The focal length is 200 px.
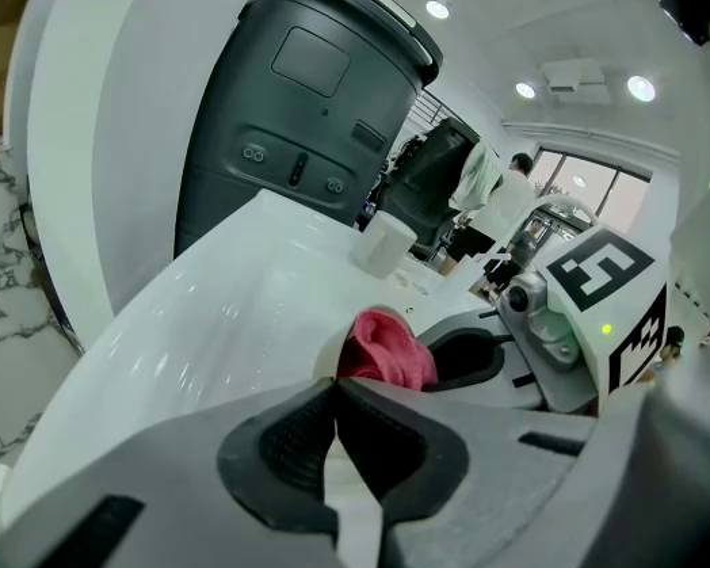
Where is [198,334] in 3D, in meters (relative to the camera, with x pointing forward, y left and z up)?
(0.116, 0.108, -0.036)

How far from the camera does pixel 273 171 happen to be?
0.45 m

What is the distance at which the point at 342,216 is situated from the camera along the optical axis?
0.64m

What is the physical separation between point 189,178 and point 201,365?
510 millimetres

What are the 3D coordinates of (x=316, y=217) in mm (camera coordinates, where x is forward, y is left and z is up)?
(378, 73, 129)

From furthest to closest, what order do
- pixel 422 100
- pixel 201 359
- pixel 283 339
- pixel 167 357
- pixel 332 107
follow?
pixel 422 100, pixel 332 107, pixel 283 339, pixel 201 359, pixel 167 357

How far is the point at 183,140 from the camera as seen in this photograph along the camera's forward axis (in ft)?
0.89

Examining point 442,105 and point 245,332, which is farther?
point 442,105

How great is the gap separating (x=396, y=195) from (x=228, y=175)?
0.73 m

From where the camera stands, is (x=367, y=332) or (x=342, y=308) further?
(x=342, y=308)

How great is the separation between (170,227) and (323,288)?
0.42 metres

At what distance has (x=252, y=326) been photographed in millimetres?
180

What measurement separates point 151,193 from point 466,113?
7582 millimetres

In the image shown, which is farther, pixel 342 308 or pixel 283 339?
pixel 342 308

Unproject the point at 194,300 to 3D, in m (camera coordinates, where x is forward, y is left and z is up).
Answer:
(0.126, 0.119, -0.013)

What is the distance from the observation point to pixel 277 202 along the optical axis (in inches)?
13.37

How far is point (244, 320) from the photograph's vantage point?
170 mm

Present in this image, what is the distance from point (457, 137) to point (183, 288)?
97.9 cm

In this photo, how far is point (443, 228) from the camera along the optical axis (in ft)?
3.85

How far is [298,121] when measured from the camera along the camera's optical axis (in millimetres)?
393

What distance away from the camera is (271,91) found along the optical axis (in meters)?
0.33

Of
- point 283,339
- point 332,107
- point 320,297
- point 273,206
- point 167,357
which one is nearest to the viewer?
point 167,357

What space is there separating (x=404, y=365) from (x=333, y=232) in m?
0.31
